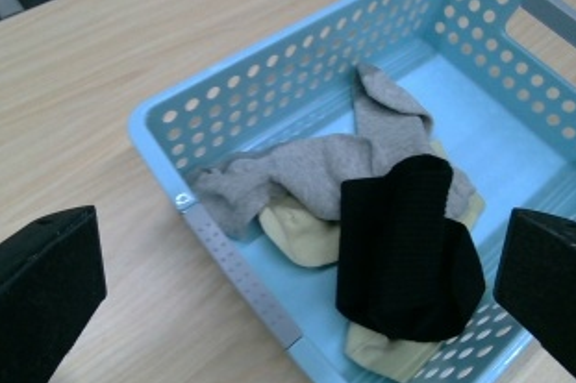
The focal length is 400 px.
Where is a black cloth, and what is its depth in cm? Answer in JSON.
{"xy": [410, 267], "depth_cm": 21.4}
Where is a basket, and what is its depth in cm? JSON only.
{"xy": [554, 145], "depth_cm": 32.2}
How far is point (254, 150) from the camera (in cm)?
30.0
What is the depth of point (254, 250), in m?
0.271
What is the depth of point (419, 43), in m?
0.361
